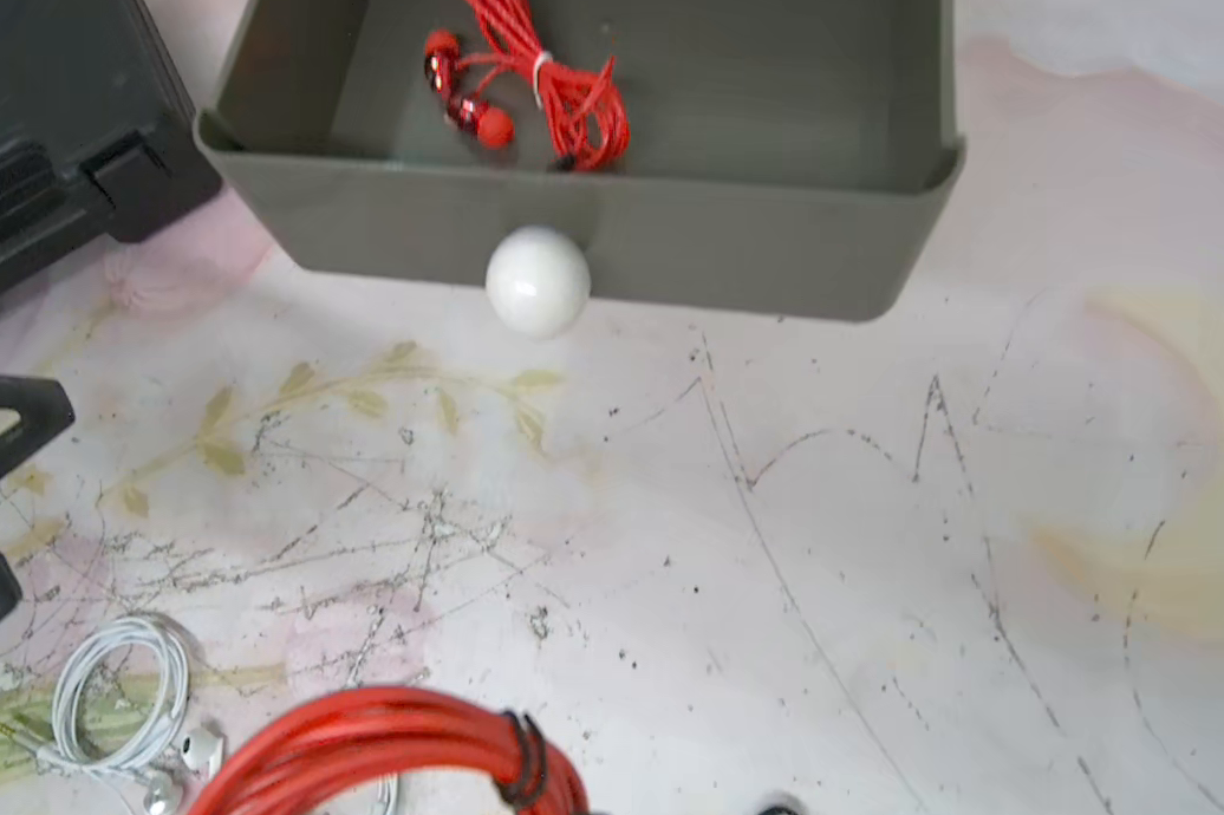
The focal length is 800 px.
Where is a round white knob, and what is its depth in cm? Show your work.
Location: (535, 279)
Edge pixels: (511, 327), (563, 235)
Span in the image = √((563 - 511)² + (327 - 235)²) = 106 px
Real span ≈ 2.7 cm
Distance from the camera = focal length · real span / span in the image = 800 · 2.7 / 106 = 20.4 cm
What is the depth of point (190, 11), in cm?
53.7
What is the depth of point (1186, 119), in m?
0.400
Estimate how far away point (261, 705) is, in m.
0.362
